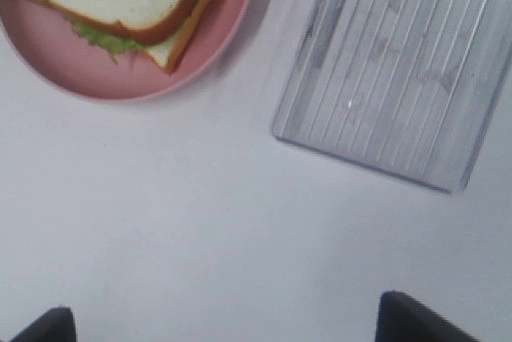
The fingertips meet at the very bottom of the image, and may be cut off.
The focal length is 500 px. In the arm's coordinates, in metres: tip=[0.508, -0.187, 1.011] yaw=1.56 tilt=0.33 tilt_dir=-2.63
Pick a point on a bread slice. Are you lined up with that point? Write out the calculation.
Bread slice: at (144, 13)
Spot straight below the gripper: (266, 217)
Error right in the image ≈ -0.083 m
Error up in the image ≈ 0.142 m
Image right, in the arm's axes = (cos(yaw), sin(yaw)) = (cos(1.56), sin(1.56)) = (0.011, 1.000)
Image up, in the arm's axes = (-sin(yaw), cos(yaw)) = (-1.000, 0.011)
Move = error right × image right + error up × image up = -0.083 × (0.011, 1.000) + 0.142 × (-1.000, 0.011) = (-0.143, -0.081) m
New position = tip + move = (0.508, -0.187) + (-0.143, -0.081) = (0.365, -0.268) m
Distance to move = √((-0.143)² + (-0.081)²) = 0.164 m
Lined up (within 0.02 m)? 0.164 ≥ 0.02, so no
